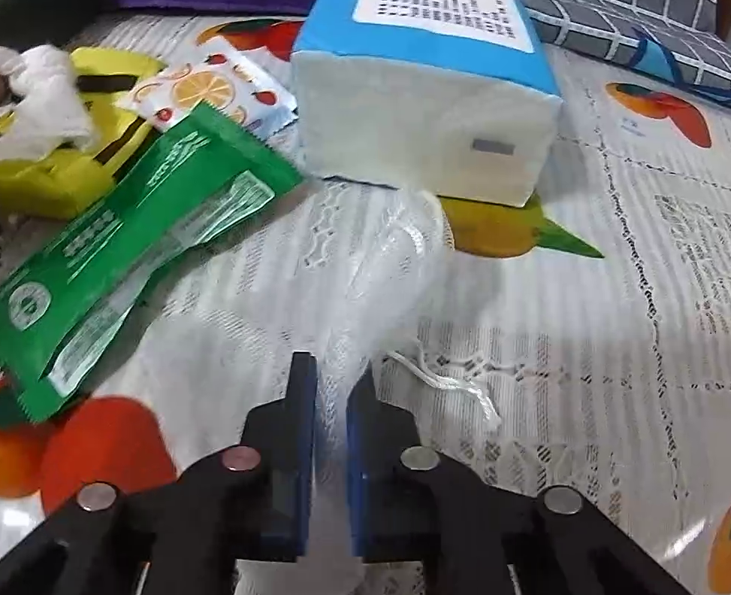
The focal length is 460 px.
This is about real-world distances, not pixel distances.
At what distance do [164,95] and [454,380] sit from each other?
0.159m

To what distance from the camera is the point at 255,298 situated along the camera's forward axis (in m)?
0.141

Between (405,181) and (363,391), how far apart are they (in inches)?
3.56

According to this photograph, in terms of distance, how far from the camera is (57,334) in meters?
0.122

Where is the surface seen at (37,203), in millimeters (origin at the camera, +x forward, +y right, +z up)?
(130, -114, 30)

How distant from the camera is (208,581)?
0.052m

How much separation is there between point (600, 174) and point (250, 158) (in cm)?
15.4

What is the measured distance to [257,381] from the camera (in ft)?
0.418

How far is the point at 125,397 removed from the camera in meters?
0.120

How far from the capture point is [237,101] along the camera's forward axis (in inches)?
7.16

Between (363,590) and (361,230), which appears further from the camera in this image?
(361,230)

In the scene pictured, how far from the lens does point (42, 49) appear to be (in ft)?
0.483

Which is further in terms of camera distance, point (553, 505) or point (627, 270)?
point (627, 270)

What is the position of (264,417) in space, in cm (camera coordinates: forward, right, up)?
(9.5, -2.1, -2.6)

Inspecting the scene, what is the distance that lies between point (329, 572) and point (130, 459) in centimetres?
6.1

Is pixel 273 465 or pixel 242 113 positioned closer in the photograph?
pixel 273 465

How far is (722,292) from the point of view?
0.158 m
